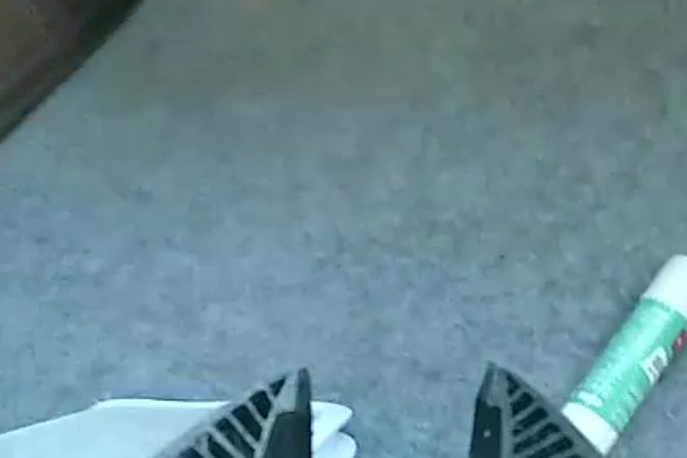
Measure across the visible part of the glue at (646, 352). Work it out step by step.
Actual size ≈ 2.0 cm
Endpoints: (616, 332), (664, 365)
Apparent size = √((664 − 616)² + (365 − 332)²) = 58 px
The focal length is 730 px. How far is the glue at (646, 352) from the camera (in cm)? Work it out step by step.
Distance = focal length × actual size ÷ apparent size = 730 × 2.0 ÷ 58 = 25.2 cm
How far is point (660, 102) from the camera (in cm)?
35.1
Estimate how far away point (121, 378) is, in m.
0.37
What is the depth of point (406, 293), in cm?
33.2
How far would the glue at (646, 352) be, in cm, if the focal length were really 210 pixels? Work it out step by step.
Distance = focal length × actual size ÷ apparent size = 210 × 2.0 ÷ 58 = 7.2 cm
